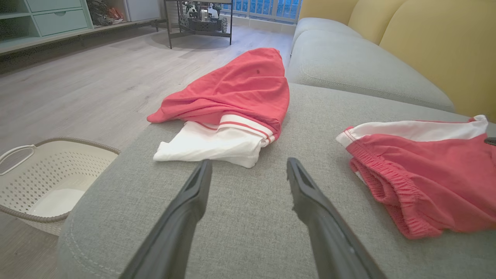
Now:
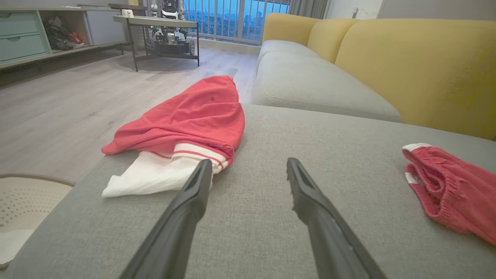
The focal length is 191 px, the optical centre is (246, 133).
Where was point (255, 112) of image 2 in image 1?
[296, 90]
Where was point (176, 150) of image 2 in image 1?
[222, 121]
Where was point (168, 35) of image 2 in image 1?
[201, 11]
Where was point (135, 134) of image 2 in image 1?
[181, 104]
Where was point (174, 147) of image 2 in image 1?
[221, 118]
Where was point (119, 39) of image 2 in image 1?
[154, 15]
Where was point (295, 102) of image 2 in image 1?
[336, 84]
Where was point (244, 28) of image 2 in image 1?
[279, 5]
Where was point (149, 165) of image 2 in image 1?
[196, 134]
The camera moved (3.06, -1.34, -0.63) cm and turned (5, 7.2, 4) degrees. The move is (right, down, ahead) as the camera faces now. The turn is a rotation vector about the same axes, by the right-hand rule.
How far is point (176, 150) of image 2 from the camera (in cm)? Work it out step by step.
Same point in image 1: (222, 121)
Lens distortion: small
Corrected for the turn = (222, 121) rotated by (-5, -7.2, -4) degrees = (197, 140)
Disparity in x = 197 - 176 = 21 px
Pixels from centre = 197 - 246 = -49 px
Depth = (focal length * move right - pixels from centre * move ahead) / disparity = (191 * 3.06 - (-49) * (-0.63)) / 21 = (584.46 - 30.87) / 21 = 553.59 / 21 = 26.4 cm
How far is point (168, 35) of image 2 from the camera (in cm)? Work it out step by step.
Same point in image 1: (201, 11)
Lens distortion: small
Corrected for the turn = (201, 11) rotated by (-5, -7.2, -4) degrees = (170, 33)
Disparity in x = 170 - 168 = 2 px, too small to triangulate
Estimated depth ~ 248.0 cm
